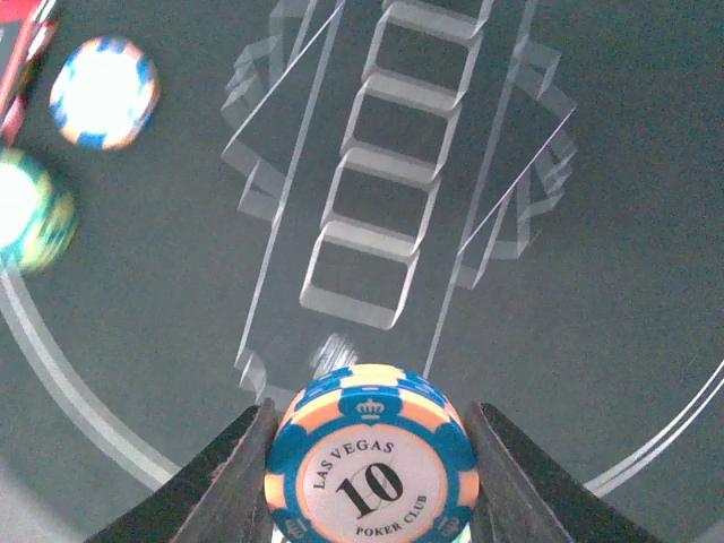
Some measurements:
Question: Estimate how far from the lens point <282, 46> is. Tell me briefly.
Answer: It's about 20.2 cm away.

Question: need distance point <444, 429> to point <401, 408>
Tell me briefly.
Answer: Just about 0.9 cm.

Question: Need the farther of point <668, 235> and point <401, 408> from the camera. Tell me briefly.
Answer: Point <668, 235> is deeper.

